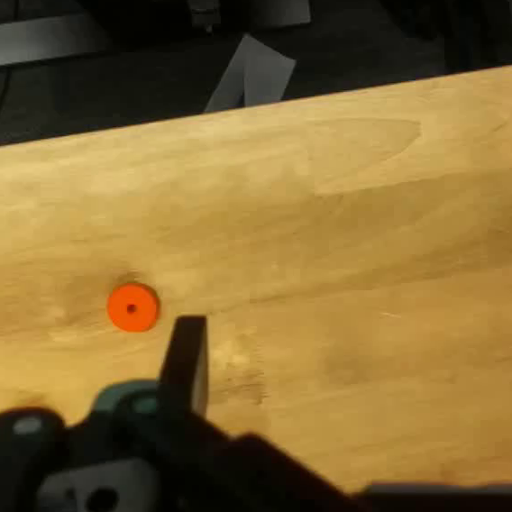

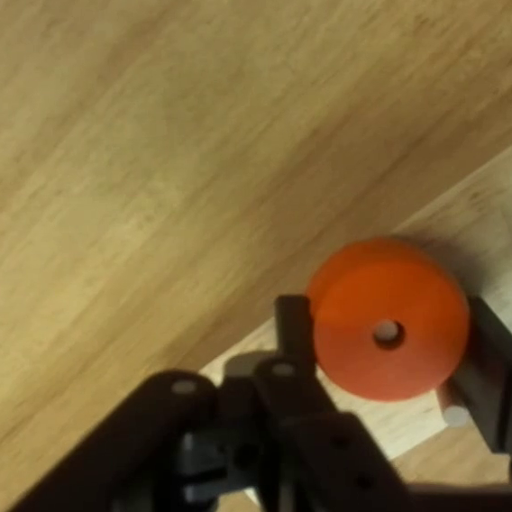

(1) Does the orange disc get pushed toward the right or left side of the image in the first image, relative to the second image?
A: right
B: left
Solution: B: left
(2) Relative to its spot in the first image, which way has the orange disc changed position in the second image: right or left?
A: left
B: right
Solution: B: right
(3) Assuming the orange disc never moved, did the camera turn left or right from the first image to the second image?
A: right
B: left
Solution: B: left
